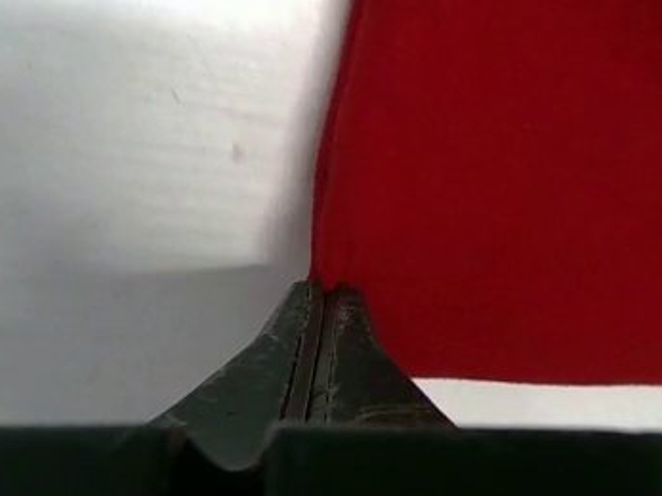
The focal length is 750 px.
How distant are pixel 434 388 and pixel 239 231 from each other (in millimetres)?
67

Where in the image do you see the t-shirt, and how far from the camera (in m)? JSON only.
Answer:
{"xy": [657, 63], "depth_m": 0.168}

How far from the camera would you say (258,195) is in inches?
6.14

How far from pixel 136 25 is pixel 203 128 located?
0.023 meters

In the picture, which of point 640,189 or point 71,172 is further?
point 640,189

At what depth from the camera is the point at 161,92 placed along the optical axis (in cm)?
14.2

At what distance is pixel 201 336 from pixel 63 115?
54 mm

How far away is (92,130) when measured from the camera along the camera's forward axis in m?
0.141

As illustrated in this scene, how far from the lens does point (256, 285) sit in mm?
163

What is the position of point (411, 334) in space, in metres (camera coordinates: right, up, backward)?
(0.019, -0.020, -0.173)

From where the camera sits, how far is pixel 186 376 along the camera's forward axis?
16.5cm

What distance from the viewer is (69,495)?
0.110 ft

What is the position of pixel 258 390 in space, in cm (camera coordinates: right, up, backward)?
(-0.9, -1.7, -9.2)

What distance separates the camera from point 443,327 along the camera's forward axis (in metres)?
0.175

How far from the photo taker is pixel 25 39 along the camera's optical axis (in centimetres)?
13.2

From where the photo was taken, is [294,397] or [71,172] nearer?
[294,397]

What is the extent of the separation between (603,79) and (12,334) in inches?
5.41

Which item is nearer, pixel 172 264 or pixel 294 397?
pixel 294 397
